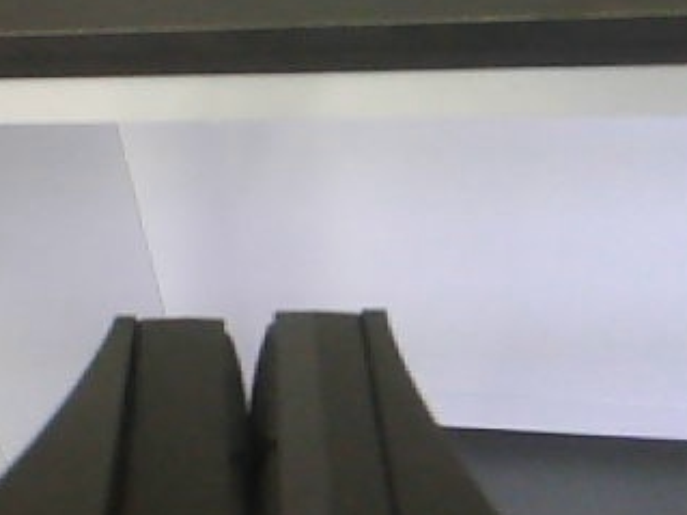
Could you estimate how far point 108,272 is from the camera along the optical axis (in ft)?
3.053

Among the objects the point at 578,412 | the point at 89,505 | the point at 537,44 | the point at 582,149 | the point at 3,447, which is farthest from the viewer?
the point at 578,412

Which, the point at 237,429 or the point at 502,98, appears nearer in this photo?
the point at 237,429

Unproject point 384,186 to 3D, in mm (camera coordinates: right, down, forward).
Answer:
(39, -68, 1019)

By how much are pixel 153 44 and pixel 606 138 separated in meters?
0.595

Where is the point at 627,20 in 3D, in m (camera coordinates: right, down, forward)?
(0.109, -0.091, 0.413)

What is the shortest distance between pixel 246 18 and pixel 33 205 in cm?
37.5

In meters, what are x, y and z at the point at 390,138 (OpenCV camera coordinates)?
(0.045, -0.110, 0.994)

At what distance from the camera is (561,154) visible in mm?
964

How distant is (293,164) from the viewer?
101.4cm

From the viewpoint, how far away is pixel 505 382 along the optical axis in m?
1.191

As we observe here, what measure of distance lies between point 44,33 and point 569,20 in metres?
0.219

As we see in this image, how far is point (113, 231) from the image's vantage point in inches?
36.75

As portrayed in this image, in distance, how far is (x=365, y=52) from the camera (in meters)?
0.435

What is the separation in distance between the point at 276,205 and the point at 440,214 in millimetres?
160

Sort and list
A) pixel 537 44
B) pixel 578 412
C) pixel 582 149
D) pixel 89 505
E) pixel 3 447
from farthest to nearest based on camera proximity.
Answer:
pixel 578 412 → pixel 582 149 → pixel 3 447 → pixel 537 44 → pixel 89 505

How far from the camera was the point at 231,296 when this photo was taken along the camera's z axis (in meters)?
1.153

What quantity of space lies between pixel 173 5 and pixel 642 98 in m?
0.199

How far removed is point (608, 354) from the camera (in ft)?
3.740

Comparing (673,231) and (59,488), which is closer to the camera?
(59,488)

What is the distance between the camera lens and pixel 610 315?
1101 millimetres

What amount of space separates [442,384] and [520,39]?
0.817 meters

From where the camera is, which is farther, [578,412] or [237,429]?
[578,412]
